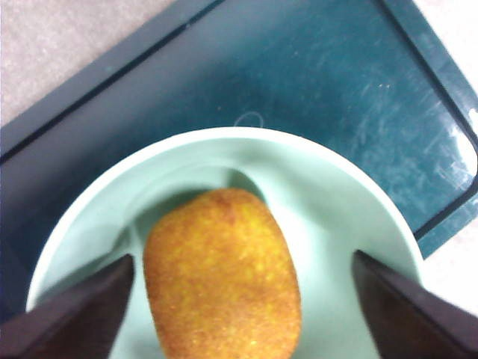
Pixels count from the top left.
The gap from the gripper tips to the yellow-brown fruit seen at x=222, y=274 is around 0.015 meters.
